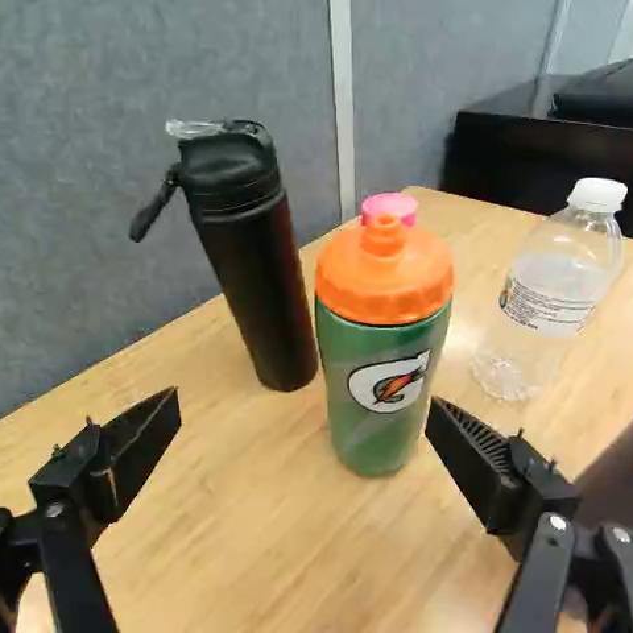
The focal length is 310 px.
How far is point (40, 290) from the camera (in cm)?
36.7
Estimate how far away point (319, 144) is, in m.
0.531
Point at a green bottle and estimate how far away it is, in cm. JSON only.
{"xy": [376, 442], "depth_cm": 22.9}
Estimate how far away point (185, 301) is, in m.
0.499
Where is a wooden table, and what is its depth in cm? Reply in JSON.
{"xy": [226, 529], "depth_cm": 26.3}
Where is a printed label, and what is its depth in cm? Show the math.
Position in the image: (543, 310)
Endpoints: (538, 331), (548, 295)
Size in pixels = sqrt((548 - 538)^2 + (331 - 295)^2) = 37 px
Real size ≈ 3.0 cm
Depth = focal length * real size / size in pixels = 310 * 3.0 / 37 = 25.1 cm
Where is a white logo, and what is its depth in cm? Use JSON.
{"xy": [389, 383], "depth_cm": 17.4}
